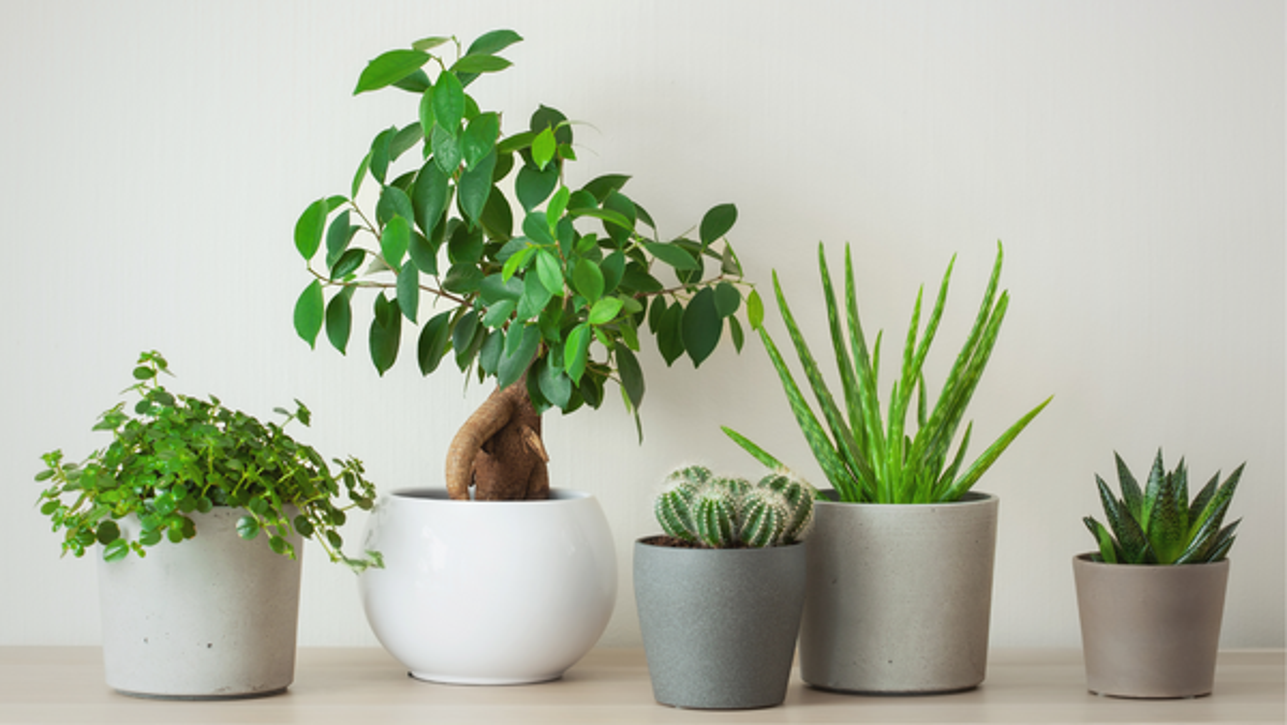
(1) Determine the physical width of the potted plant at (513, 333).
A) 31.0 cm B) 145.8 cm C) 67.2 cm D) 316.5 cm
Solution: A
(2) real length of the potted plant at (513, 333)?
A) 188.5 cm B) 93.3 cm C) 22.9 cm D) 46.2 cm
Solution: D
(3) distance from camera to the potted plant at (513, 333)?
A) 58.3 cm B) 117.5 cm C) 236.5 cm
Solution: B
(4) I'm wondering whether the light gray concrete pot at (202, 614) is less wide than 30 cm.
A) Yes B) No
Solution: A
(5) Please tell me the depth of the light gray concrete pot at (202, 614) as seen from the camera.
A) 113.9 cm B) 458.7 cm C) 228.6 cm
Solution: A
